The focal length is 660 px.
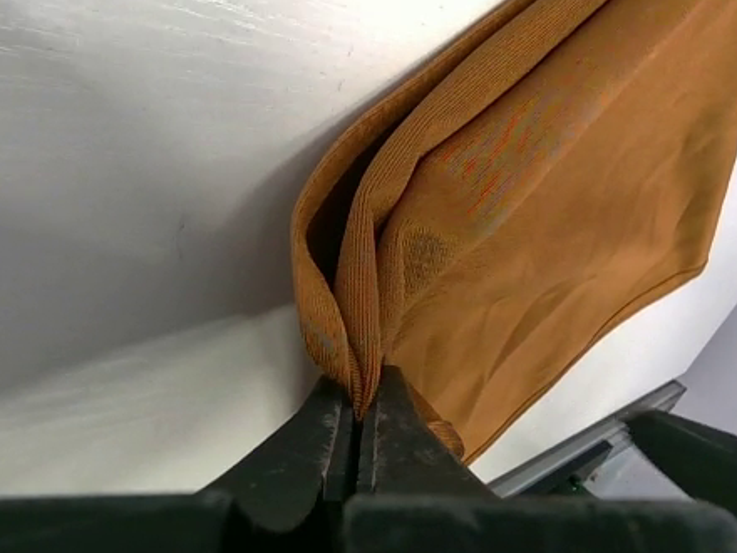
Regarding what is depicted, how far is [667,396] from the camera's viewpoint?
686 mm

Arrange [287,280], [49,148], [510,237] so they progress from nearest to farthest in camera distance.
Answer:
[49,148] → [287,280] → [510,237]

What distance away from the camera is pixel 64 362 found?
0.126 metres

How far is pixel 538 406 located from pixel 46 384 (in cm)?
30.0

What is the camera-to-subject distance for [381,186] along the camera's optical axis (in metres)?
0.141

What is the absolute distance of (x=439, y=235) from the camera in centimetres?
15.3

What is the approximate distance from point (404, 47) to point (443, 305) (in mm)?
77

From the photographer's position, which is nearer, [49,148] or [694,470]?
[49,148]

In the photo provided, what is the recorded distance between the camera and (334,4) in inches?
4.68

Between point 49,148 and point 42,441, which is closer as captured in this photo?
point 49,148

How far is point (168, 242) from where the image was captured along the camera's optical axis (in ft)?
0.413

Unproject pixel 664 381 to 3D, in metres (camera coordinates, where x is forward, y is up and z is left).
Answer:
(0.639, -0.105, -0.296)

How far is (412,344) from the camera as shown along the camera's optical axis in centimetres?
18.7

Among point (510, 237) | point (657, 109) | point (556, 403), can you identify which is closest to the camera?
point (510, 237)

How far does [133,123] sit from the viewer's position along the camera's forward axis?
107mm

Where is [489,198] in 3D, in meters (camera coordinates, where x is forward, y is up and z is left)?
(0.155, 0.018, -0.029)

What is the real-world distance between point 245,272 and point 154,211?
0.030 metres

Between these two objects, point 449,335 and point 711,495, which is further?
point 449,335

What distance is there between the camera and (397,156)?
14.3cm

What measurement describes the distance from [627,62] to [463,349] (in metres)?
0.098

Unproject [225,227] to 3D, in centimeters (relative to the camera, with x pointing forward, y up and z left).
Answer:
(13.3, 1.0, 2.9)

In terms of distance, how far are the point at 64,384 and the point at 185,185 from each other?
0.154 feet

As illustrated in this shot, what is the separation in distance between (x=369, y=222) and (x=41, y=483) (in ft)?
0.297
